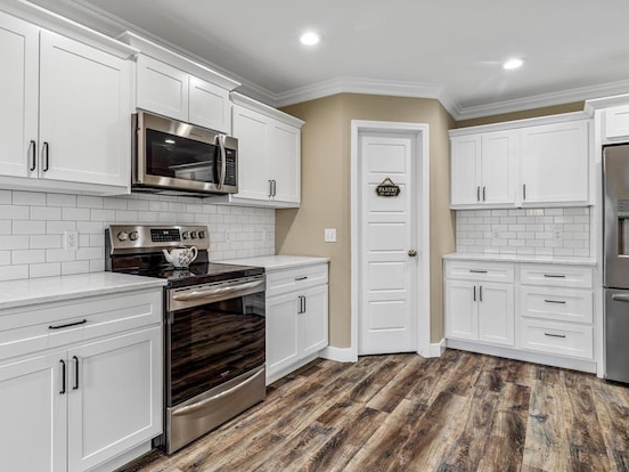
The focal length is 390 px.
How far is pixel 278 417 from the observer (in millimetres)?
2499

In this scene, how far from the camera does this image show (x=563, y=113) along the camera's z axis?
3.94 metres

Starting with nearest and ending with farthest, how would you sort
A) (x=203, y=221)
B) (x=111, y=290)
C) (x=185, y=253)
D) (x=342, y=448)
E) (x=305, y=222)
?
(x=111, y=290) < (x=342, y=448) < (x=185, y=253) < (x=203, y=221) < (x=305, y=222)

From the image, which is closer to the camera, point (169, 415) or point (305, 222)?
point (169, 415)

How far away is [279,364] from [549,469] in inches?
69.1

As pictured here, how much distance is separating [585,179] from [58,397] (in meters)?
4.24

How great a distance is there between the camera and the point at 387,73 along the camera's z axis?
3.45 meters

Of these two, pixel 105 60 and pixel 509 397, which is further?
pixel 509 397

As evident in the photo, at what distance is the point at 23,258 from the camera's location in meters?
2.04

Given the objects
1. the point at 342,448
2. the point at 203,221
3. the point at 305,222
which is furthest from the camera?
the point at 305,222

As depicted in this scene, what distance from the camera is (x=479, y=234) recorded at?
14.4 ft

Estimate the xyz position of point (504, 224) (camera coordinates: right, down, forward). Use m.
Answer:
(2.03, -0.13, 4.26)

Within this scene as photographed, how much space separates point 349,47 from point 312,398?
2622 mm

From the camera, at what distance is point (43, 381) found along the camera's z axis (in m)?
1.58

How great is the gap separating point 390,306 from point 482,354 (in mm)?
1026

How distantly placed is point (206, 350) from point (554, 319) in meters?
3.02

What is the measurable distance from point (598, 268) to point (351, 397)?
2318mm

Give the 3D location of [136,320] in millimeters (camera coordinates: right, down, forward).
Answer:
(-899, 427, 1918)

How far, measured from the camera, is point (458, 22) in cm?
263

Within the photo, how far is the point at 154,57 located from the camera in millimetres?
2315

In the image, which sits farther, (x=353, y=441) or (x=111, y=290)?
(x=353, y=441)

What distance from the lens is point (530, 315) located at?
3.61 m

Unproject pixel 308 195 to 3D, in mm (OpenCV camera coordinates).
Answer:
(-65, -392, 3766)
